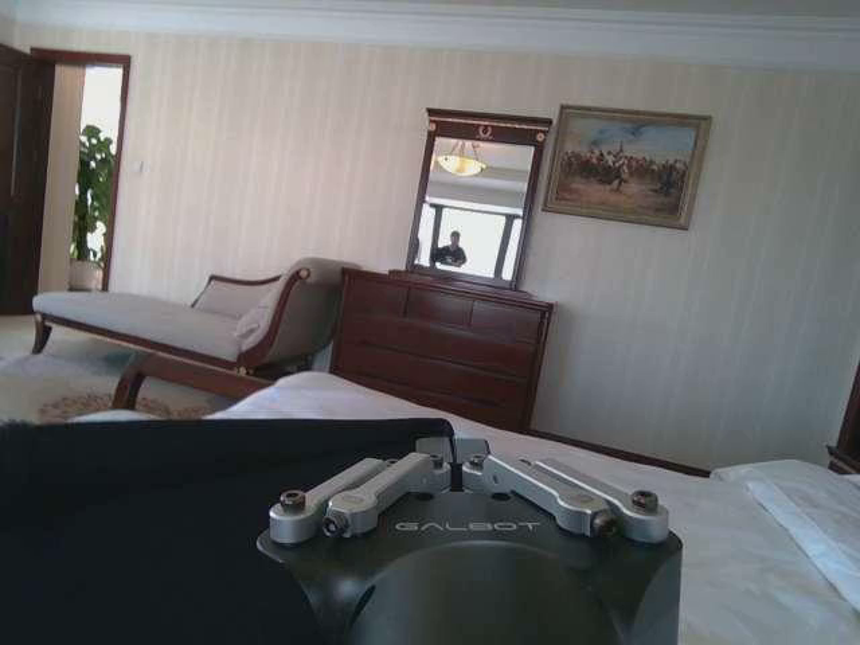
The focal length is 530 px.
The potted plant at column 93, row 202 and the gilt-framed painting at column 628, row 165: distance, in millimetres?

Approx. 4338 mm.

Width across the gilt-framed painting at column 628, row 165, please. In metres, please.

Approx. 0.805 m.

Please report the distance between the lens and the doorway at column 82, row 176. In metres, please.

Approx. 4.567 m.

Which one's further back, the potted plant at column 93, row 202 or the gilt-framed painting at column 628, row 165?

The potted plant.

